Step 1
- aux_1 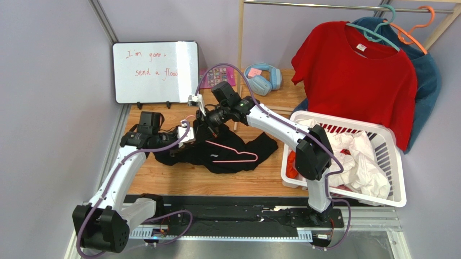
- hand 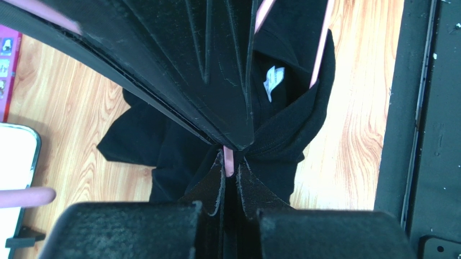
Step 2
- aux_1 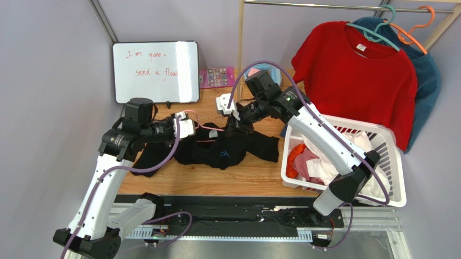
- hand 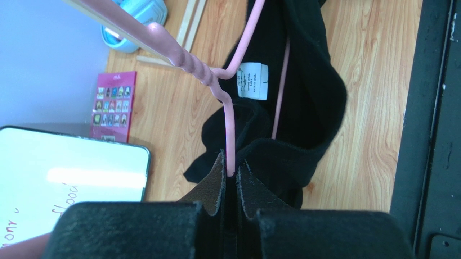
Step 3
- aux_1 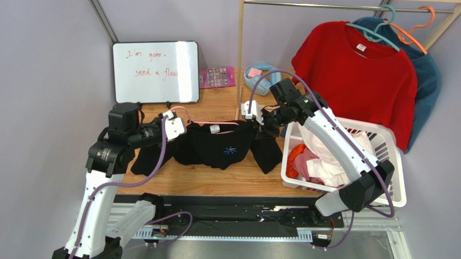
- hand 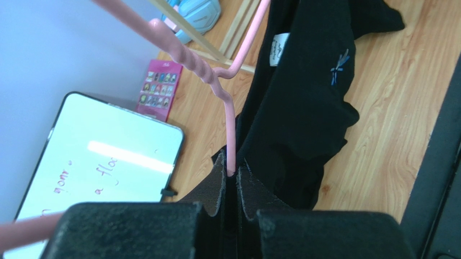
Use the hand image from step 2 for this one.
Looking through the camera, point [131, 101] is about 58.9 cm away.
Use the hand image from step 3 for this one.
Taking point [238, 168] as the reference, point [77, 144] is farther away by 42.8 cm.
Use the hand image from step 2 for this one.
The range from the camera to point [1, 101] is 46.9 cm.
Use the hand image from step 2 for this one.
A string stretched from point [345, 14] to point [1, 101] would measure 68.3 cm.
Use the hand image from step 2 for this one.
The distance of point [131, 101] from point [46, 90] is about 18.3 cm.
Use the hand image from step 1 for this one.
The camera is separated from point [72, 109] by 36.0 cm.
